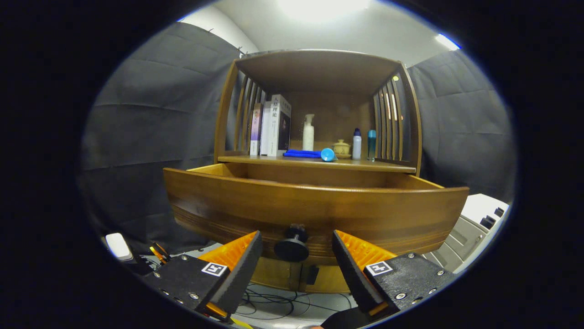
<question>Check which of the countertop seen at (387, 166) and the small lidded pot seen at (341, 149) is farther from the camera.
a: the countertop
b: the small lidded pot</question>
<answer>b</answer>
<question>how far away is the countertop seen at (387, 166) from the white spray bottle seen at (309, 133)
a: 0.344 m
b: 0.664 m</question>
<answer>a</answer>
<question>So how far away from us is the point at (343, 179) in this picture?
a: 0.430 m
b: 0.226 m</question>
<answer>a</answer>
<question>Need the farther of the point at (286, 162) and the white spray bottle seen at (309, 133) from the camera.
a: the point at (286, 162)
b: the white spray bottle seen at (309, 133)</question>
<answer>b</answer>
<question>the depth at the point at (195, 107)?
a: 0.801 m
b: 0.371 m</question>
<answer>a</answer>
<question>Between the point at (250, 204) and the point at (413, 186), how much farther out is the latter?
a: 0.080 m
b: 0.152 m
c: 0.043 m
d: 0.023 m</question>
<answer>a</answer>
